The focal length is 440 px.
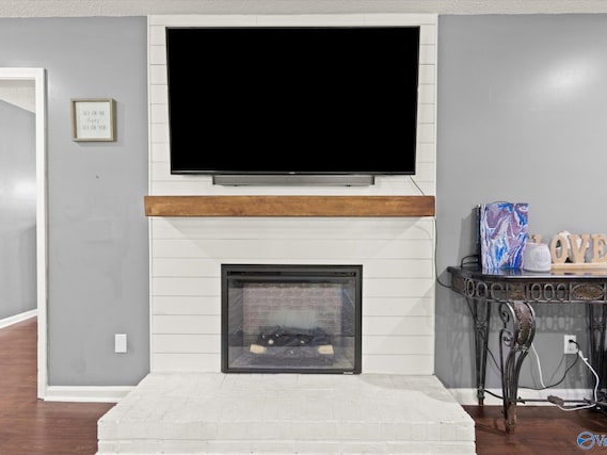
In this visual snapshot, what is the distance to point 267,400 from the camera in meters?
2.25

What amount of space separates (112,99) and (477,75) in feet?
7.10

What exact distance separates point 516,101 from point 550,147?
34 cm

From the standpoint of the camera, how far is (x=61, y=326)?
266cm

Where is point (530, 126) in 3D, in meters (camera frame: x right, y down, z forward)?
(1.34, -0.60, 2.61)

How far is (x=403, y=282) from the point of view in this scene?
8.65 feet

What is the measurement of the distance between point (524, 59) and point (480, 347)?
1.72 meters

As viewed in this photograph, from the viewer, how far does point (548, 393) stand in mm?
2634

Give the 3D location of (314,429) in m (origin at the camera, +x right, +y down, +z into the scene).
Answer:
(0.05, 0.94, 2.05)

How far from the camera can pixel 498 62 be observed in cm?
260

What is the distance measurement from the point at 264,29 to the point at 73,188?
1.47 m

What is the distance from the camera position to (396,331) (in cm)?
263

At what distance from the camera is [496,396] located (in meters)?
2.56

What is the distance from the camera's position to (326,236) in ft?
8.65

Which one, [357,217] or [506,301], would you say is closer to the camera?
[506,301]

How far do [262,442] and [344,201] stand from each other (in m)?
1.26

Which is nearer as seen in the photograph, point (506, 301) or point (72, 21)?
point (506, 301)

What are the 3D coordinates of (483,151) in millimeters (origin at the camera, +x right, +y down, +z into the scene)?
(1069, -449, 2624)

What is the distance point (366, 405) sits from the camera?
2199mm

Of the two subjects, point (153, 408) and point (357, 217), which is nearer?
point (153, 408)

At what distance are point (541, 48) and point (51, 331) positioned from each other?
3370 mm
